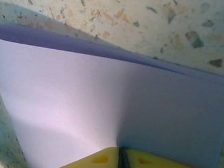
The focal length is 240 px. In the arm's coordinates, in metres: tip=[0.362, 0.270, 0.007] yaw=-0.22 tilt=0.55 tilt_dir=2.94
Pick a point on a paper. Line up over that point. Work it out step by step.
Paper: pixel (108, 92)
Going straight down, the gripper lands at: (125, 158)
Gap right in the picture: about -0.004 m
Gap up in the picture: about 0.032 m
Picture right, in the arm's axes = (cos(yaw), sin(yaw)) = (cos(-0.22), sin(-0.22)) = (0.976, -0.218)
Picture up, in the arm's axes = (-sin(yaw), cos(yaw)) = (0.218, 0.976)
Move = gap right * picture right + gap up * picture up = -0.004 * (0.976, -0.218) + 0.032 * (0.218, 0.976) = (0.003, 0.032) m
Target = tip + move = (0.362, 0.270) + (0.003, 0.032) = (0.365, 0.302) m
Distance to move = sqrt(0.003^2 + 0.032^2) = 0.032 m
Lined up before the move (within 0.02 m)? 0.032 >= 0.02, so no
